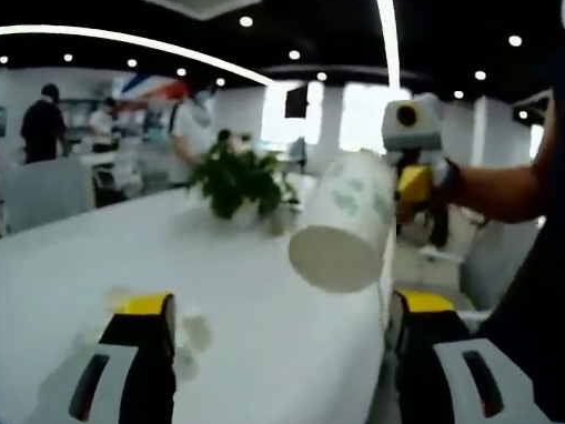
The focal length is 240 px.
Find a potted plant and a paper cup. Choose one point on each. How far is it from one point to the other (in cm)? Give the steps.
Potted plant: at (233, 178), depth ≈ 75.7 cm
Paper cup: at (336, 249), depth ≈ 11.9 cm
Difference in the image plane ≈ 19.2 cm
Depth difference = 75.7 − 11.9 = 63.8 cm
Straight-line distance = √(difference in the image plane² + depth difference²) = √(19.2² + 63.8²) = 66.6 cm
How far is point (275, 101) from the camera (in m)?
5.374
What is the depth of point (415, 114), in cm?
22.7
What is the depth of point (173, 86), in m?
4.757
